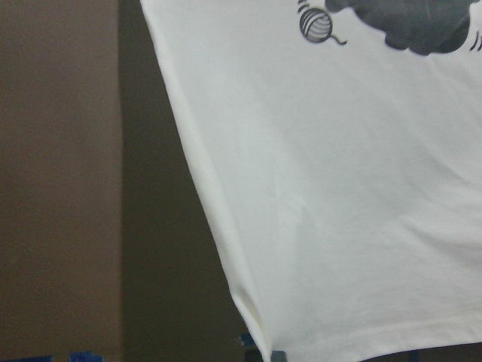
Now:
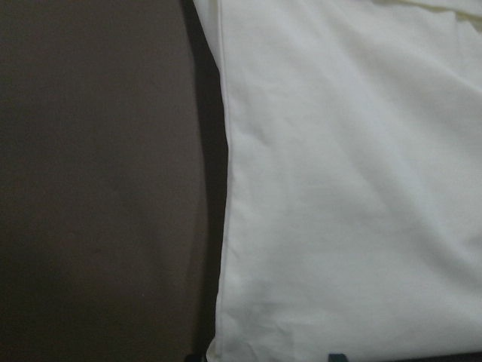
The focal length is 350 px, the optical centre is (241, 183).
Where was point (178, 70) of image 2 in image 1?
out of view
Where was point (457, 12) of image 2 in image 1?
out of view
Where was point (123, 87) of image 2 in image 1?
out of view
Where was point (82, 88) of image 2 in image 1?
out of view
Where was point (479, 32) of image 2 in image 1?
out of view
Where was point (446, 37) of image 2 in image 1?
out of view
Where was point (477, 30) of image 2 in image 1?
out of view
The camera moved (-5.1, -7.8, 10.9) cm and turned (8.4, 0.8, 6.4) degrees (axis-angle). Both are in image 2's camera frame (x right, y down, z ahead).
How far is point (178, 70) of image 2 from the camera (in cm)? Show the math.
Match in image 1: out of view, so can't triangulate
Estimated depth ≈ 21.3 cm
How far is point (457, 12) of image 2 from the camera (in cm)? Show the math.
Match in image 1: out of view, so can't triangulate
Estimated depth ≈ 25.6 cm
